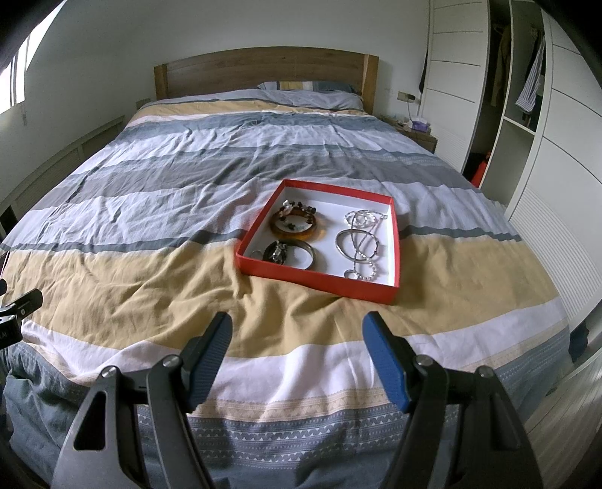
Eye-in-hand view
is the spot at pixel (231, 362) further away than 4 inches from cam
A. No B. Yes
B
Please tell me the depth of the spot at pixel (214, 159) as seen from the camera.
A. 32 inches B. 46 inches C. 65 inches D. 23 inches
D
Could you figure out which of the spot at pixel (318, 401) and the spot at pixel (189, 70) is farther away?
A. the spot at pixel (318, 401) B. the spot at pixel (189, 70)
B
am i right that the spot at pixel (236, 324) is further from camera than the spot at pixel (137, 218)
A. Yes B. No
B
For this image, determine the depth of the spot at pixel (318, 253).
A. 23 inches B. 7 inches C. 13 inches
C
